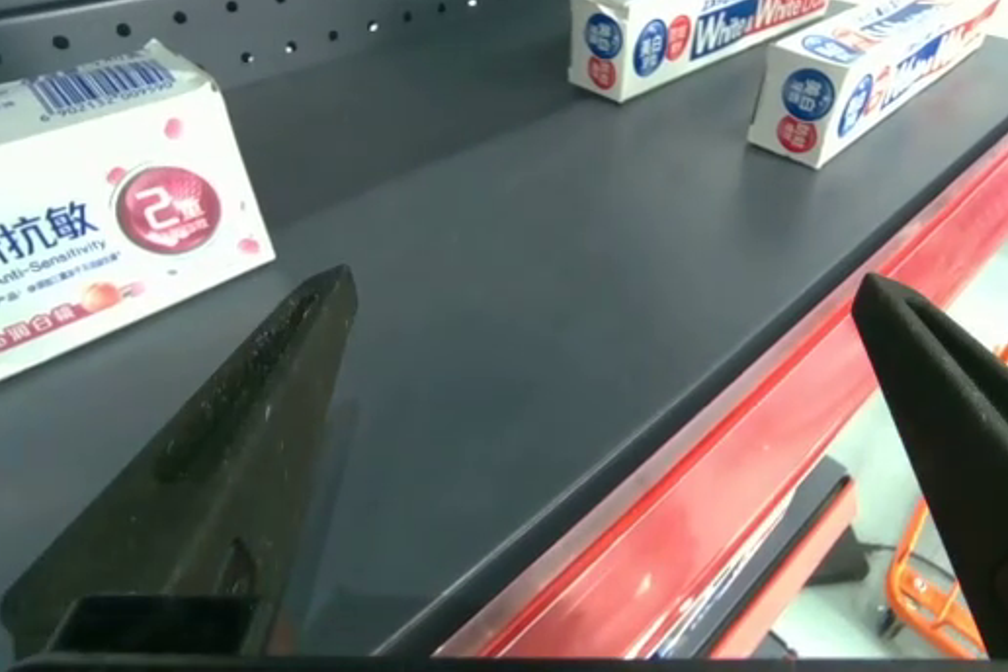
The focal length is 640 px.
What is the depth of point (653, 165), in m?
0.28
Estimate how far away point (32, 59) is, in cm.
29.4
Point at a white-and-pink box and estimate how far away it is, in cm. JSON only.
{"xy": [65, 202], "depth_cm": 18.1}
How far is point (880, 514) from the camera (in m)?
1.03
